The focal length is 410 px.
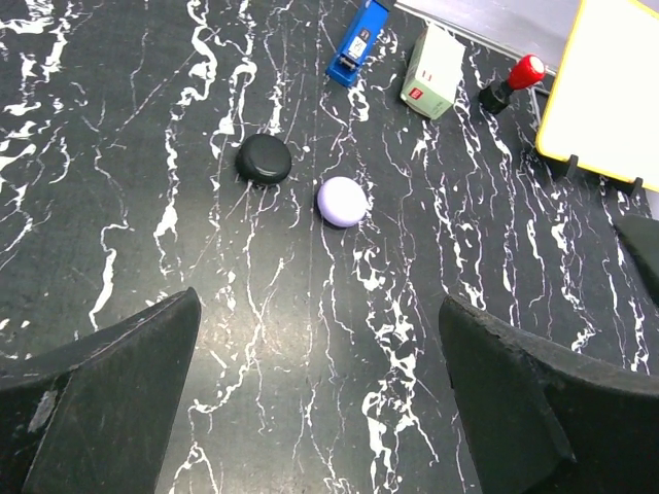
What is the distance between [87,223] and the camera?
300mm

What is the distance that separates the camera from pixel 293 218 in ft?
1.228

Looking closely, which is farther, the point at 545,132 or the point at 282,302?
the point at 545,132

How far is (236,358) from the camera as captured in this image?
31.6 centimetres

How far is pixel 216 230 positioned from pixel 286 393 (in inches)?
5.76

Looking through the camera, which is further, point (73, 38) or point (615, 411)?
point (73, 38)

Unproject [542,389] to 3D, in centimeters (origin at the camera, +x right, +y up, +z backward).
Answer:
(4.5, -2.8, -8.1)

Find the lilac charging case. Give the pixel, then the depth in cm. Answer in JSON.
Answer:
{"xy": [341, 201], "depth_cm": 37.7}

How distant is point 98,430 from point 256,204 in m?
0.290

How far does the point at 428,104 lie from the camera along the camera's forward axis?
1.538 feet

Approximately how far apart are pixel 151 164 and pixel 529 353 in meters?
0.324

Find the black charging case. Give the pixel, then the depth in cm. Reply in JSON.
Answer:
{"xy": [264, 159], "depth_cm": 35.7}

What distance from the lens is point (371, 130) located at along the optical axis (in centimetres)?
44.7

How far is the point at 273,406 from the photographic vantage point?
31.7cm

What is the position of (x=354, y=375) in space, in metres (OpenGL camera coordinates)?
(0.029, -0.109, -0.352)

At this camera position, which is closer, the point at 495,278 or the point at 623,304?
the point at 495,278

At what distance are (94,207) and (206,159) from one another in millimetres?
100

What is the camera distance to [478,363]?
0.359 feet

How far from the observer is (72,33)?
340mm
